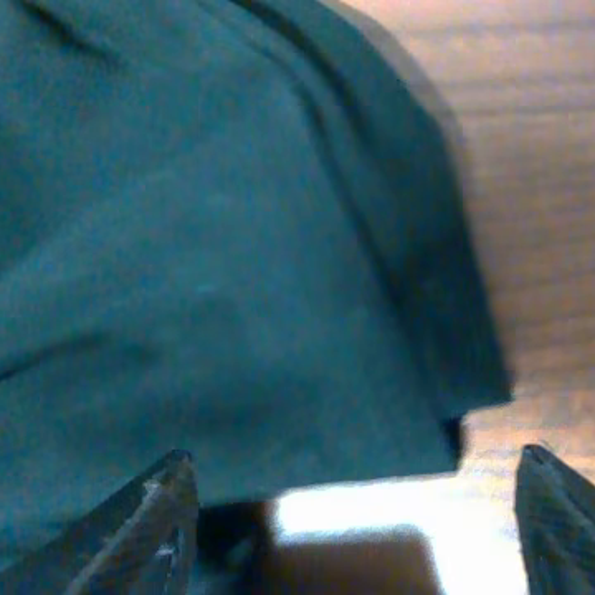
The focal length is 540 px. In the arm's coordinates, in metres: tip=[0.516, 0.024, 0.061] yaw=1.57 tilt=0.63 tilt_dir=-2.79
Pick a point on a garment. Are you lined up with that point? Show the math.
Garment: at (194, 288)
Where the gripper would land if lowered vertically: (407, 448)
Error right in the image ≈ -0.071 m
Error up in the image ≈ 0.050 m
Image right, in the arm's axes = (cos(yaw), sin(yaw)) = (cos(1.57), sin(1.57)) = (0.001, 1.000)
Image up, in the arm's axes = (-sin(yaw), cos(yaw)) = (-1.000, 0.001)
Move = error right · image right + error up · image up = -0.071 · (0.001, 1.000) + 0.050 · (-1.000, 0.001) = (-0.050, -0.071) m
Target = tip + move = (0.516, 0.024) + (-0.050, -0.071) = (0.466, -0.047) m
Distance to move = √((-0.050)² + (-0.071)²) = 0.087 m
Lined up (within 0.02 m)? 0.087 ≥ 0.02, so no
